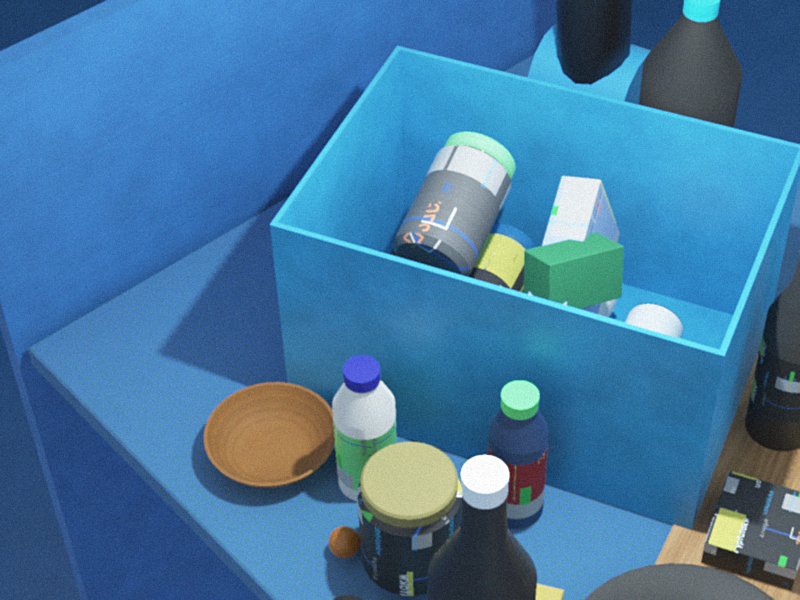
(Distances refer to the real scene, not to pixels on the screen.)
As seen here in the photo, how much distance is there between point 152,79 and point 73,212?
144 mm

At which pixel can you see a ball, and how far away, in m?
[344, 542], 1.309 m

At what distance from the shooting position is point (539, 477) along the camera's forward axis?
130.5 cm

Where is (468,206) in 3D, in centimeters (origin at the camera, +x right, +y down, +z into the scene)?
(5.9, -8.1, 137.1)

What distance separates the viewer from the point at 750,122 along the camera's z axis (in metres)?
2.928

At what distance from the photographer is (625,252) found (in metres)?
1.508

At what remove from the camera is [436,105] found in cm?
147.8

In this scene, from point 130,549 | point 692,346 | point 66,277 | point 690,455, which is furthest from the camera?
point 130,549

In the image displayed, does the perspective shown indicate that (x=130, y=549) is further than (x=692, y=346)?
Yes

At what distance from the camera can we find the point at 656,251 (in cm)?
149.0

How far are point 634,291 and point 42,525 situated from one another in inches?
45.06

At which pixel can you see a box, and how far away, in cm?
(756,531), 129.8 cm

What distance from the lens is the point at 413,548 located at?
1.245 metres

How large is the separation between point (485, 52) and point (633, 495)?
617mm

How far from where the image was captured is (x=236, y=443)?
1.409m

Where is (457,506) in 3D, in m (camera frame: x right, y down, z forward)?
(0.046, 0.164, 1.251)

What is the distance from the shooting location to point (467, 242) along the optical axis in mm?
1363

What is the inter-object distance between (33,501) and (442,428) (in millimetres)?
1149

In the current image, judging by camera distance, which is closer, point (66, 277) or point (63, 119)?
point (63, 119)
